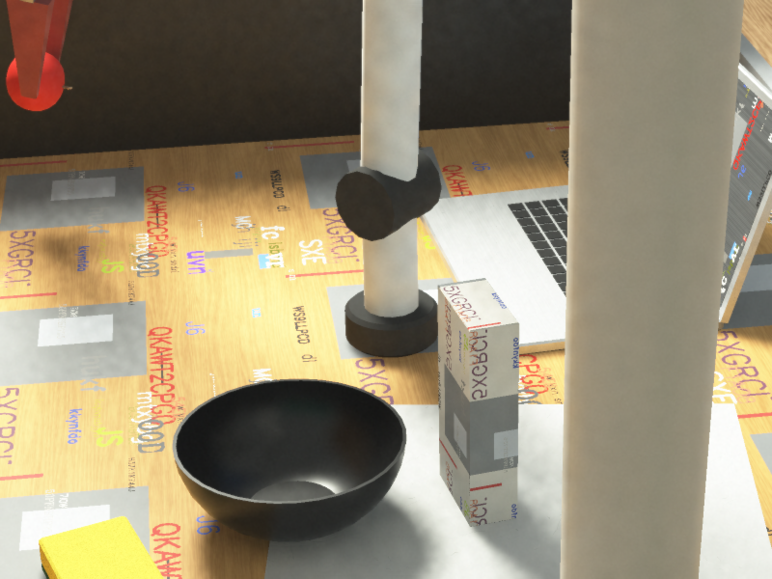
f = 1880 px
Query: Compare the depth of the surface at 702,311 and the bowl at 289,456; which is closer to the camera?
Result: surface at 702,311
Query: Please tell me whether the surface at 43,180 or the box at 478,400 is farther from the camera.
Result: surface at 43,180
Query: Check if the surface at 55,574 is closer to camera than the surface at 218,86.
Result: yes
